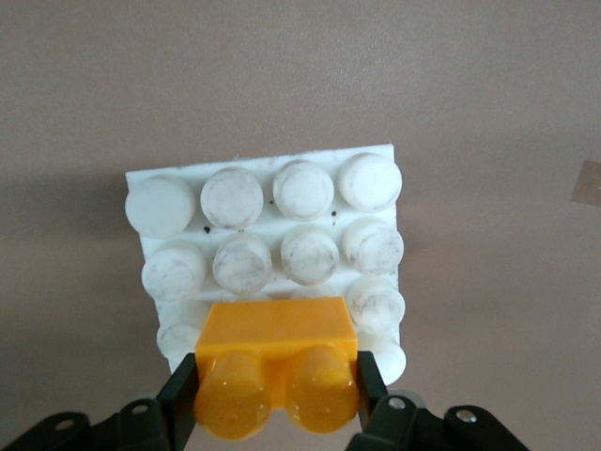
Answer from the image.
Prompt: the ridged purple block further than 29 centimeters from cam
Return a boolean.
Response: no ridged purple block in view

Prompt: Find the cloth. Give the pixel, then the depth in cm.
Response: cloth not visible

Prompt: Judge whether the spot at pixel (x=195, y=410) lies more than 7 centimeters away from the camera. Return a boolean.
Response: true

